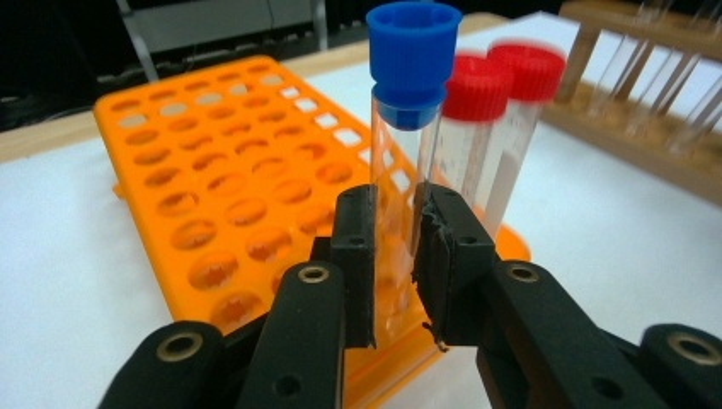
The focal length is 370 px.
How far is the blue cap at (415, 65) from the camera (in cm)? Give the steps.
True size ≈ 1.3 cm
Edges: (370, 65), (452, 65)
Size in pixels = 452 − 370 = 82 px
Depth = focal length × true size / size in pixels = 370 × 1.3 / 82 = 5.9 cm
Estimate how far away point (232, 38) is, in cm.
192.5
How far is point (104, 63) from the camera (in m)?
1.671
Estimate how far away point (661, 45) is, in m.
0.219
